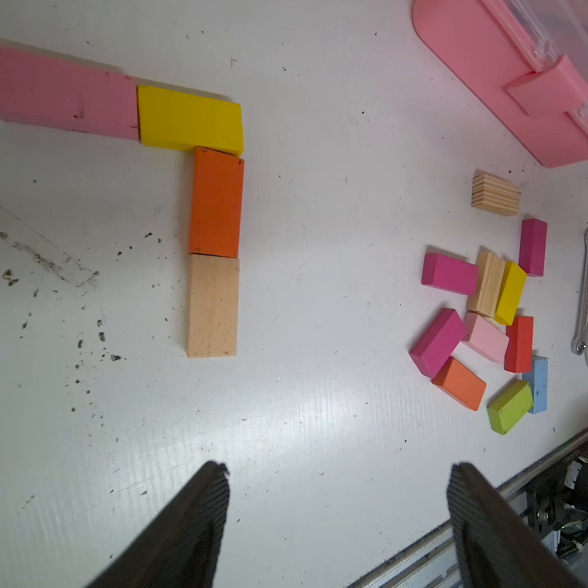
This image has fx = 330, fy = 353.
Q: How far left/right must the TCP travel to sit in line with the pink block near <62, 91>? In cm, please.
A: left 14.0 centimeters
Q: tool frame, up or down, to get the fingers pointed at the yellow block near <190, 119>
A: up
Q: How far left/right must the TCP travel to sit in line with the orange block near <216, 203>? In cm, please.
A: left 7.7 centimeters
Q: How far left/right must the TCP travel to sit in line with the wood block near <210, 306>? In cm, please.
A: left 8.0 centimeters
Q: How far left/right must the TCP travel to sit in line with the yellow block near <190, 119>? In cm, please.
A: left 8.9 centimeters
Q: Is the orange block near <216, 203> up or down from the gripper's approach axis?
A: up
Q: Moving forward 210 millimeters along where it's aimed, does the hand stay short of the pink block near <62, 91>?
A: no
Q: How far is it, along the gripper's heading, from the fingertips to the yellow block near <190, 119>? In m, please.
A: 0.156 meters
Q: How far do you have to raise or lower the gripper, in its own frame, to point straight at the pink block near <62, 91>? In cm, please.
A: up 9.8 centimeters
